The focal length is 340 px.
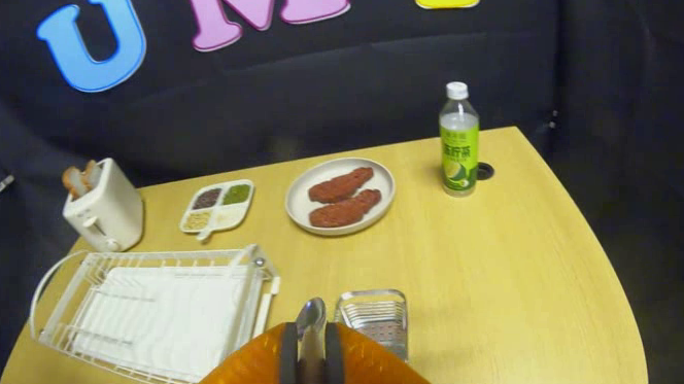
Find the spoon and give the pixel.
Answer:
[311, 321]

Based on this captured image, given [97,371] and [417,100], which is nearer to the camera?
[97,371]

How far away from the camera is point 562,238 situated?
0.421m

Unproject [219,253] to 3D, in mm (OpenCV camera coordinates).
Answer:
(-175, 103, 458)

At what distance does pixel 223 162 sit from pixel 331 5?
52.0cm

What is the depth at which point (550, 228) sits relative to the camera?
0.443 m

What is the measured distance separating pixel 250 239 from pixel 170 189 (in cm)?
36.4

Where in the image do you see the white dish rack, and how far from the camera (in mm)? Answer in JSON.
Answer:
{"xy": [157, 310], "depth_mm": 464}

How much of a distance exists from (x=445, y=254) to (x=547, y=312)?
178 mm

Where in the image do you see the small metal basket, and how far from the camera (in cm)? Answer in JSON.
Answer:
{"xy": [374, 318], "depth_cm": 36.1}

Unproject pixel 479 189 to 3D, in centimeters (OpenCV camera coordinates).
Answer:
(23.8, -0.4, 55.0)

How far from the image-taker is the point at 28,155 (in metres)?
0.711

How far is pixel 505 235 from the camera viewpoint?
460 mm

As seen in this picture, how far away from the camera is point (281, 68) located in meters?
0.700

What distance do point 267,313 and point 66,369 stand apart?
445 mm

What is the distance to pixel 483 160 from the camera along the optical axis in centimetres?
61.0

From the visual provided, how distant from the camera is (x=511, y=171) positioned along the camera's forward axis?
0.566 metres

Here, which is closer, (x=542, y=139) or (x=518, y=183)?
(x=518, y=183)

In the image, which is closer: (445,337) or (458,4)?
(445,337)

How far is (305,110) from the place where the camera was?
77.3 cm

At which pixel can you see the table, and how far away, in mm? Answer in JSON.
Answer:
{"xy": [522, 290], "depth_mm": 378}
